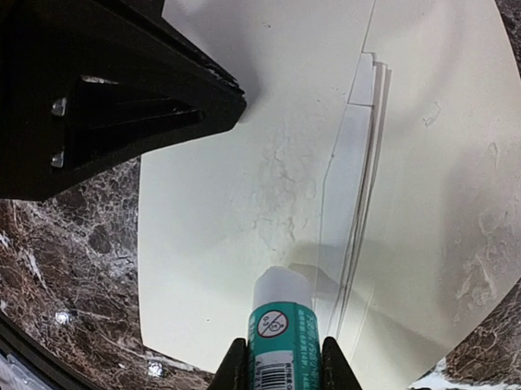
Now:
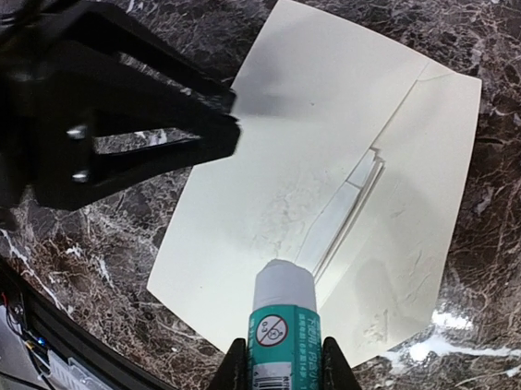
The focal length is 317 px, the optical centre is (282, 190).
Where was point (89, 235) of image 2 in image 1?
[15, 223]
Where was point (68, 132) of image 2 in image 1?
moved
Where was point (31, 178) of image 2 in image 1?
moved
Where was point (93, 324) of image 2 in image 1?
[29, 324]
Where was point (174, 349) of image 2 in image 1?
[121, 366]
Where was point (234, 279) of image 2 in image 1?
[193, 302]
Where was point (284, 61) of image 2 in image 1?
[282, 12]
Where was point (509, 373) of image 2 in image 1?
out of view
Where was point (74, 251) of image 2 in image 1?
[1, 239]
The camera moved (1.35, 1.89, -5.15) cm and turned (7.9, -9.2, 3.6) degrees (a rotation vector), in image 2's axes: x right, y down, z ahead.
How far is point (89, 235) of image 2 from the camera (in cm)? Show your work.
Match in image 1: (15, 223)
Lens distortion: too large to triangulate
Estimated depth ≈ 23.8 cm
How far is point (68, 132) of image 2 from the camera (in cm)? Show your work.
Match in image 1: it moved, so can't triangulate
Estimated depth ≈ 8.8 cm
